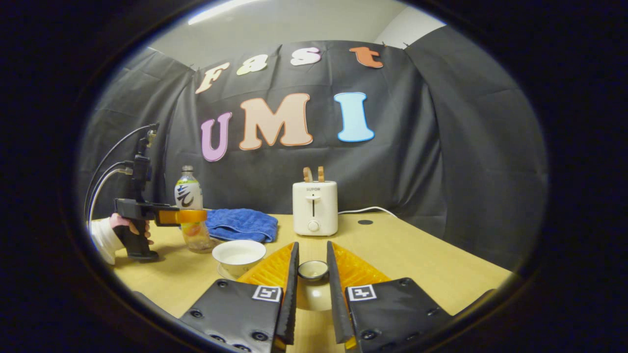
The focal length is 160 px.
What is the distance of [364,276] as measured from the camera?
0.075 m

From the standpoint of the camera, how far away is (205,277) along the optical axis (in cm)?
17.6

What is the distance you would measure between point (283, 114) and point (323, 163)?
36.7cm

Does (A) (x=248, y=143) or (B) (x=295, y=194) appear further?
(A) (x=248, y=143)

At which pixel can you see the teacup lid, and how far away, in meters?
(312, 270), 0.111 meters

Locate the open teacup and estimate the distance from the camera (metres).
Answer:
(239,256), 0.212 metres

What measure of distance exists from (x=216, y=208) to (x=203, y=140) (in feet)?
1.675

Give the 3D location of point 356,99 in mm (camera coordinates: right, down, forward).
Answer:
(229, -496, 734)

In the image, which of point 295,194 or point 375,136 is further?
point 375,136

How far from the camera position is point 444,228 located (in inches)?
25.54

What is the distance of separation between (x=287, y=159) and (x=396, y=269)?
27.81 inches

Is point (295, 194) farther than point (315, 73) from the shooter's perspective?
No

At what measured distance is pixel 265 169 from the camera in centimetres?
79.1

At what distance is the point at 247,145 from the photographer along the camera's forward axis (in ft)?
2.555

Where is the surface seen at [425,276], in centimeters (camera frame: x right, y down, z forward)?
(20.1, 19.8, 17.8)

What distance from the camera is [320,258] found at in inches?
12.46

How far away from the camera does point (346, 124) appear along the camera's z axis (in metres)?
0.749

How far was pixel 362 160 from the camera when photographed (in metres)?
0.740

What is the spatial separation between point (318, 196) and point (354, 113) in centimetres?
57.2
